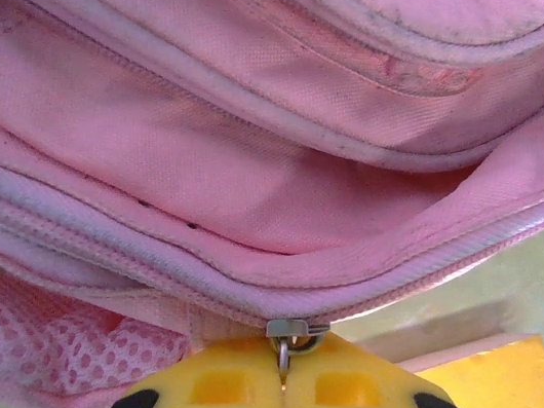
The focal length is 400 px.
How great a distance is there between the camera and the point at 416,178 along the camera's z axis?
0.118 m

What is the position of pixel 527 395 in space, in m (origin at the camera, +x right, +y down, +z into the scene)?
(0.084, 0.063, 0.131)

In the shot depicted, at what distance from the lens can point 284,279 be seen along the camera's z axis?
0.271ft

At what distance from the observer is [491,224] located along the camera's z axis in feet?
0.283

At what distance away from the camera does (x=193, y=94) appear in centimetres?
9.4

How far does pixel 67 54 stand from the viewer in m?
0.088

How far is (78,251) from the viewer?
0.270ft

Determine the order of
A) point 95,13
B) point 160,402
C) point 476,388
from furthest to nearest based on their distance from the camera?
point 476,388, point 95,13, point 160,402

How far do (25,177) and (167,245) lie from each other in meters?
0.032

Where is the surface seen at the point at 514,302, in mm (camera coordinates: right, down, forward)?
(90, 37, 148)

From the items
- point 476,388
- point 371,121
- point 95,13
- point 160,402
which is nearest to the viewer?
point 160,402

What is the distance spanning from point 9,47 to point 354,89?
0.253 feet

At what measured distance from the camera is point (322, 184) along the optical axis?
11.1 cm

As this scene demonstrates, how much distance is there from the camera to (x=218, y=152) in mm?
98

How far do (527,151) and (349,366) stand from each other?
0.070 metres

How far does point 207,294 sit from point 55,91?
0.055m

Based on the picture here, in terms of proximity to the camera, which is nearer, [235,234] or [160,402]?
[160,402]

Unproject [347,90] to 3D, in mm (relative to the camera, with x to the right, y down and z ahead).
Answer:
(18, -27, 97)

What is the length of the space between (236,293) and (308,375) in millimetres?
21

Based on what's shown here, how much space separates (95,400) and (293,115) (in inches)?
3.49

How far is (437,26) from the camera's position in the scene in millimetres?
88

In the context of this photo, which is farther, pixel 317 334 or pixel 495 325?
pixel 495 325

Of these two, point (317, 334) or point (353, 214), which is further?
point (353, 214)
